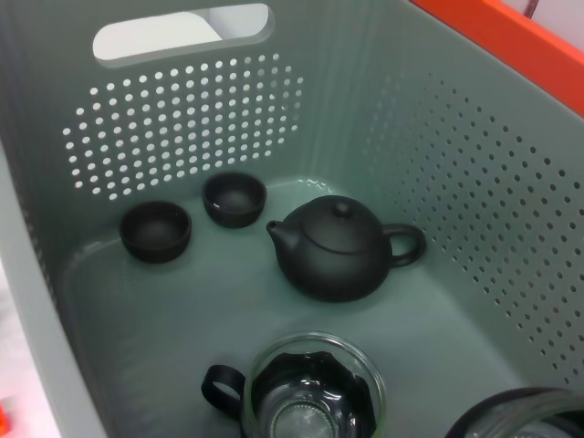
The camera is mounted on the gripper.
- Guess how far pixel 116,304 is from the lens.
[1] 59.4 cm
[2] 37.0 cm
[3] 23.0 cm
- [2] 37.0 cm
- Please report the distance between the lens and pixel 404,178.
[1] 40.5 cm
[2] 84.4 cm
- [1] 40.5 cm
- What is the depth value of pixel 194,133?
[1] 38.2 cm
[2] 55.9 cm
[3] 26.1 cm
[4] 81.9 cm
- [1] 38.2 cm
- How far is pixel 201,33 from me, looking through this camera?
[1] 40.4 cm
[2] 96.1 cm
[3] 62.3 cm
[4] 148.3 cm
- [3] 62.3 cm
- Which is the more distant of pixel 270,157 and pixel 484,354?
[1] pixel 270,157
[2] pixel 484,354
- [1] pixel 270,157
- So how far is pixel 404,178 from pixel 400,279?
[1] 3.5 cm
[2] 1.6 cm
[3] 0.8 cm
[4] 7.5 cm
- [4] 7.5 cm
